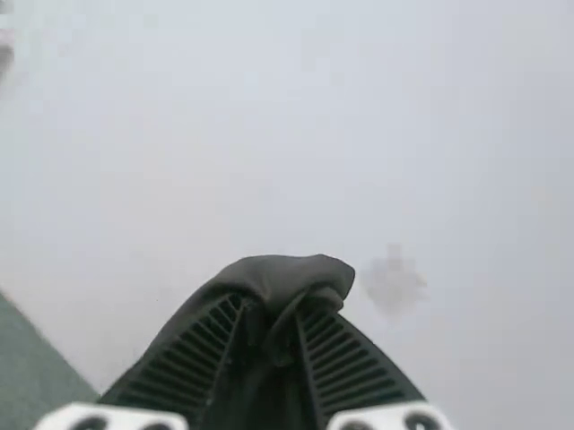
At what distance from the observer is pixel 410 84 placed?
17.46 inches

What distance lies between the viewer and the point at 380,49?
0.443 metres

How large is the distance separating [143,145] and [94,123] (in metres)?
0.068

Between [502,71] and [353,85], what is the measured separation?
0.514 feet

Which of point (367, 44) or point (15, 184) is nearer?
point (367, 44)

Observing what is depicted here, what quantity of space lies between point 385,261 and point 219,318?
1.229 ft

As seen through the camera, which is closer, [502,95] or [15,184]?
[502,95]

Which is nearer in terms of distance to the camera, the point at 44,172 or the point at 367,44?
the point at 367,44

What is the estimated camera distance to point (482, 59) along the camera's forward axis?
433 mm

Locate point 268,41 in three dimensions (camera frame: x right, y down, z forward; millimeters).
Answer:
(-31, -197, 458)

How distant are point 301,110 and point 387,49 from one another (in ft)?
0.372

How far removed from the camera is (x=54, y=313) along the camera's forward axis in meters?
0.533

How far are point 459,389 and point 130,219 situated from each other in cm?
43.2

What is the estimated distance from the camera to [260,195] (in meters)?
0.476

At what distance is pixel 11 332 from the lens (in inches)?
19.76

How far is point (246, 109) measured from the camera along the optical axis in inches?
18.48

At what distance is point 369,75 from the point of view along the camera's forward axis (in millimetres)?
447

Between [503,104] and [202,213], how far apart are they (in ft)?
1.174

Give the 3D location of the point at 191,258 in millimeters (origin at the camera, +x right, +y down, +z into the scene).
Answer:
(-128, 52, 493)

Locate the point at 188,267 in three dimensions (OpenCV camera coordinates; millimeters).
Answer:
(-131, 64, 495)

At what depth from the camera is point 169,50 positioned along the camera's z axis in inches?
18.58
